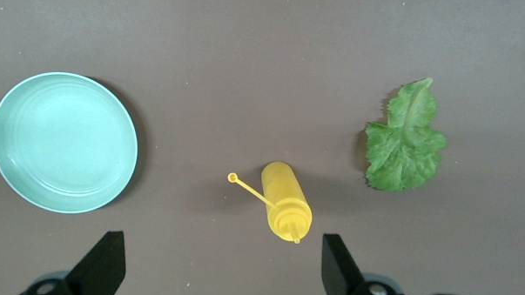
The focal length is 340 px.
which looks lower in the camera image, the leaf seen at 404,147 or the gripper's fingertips the gripper's fingertips
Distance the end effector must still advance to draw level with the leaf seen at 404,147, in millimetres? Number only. 311
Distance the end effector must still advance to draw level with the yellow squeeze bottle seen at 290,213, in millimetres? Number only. 179
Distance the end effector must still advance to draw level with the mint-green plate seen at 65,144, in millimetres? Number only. 316
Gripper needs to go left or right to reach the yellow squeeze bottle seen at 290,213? right
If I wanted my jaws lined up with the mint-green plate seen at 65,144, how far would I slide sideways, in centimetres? left by 24.7
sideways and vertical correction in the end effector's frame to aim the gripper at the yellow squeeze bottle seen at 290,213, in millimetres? right by 56, down by 60
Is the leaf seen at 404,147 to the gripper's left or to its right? right
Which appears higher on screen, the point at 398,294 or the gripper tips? the gripper tips
